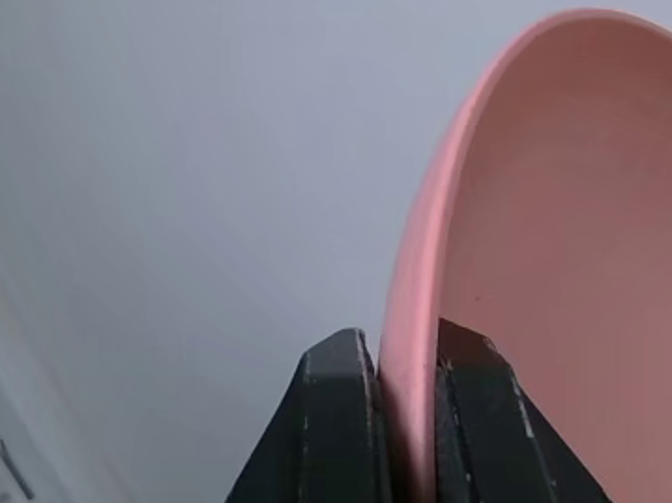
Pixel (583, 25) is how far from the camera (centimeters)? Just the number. 13.8
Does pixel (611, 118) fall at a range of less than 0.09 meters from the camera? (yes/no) no
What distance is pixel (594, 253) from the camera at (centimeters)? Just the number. 15.7
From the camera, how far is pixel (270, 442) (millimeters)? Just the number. 69
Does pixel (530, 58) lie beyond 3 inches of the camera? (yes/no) yes
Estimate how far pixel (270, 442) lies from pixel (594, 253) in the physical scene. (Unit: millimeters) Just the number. 108
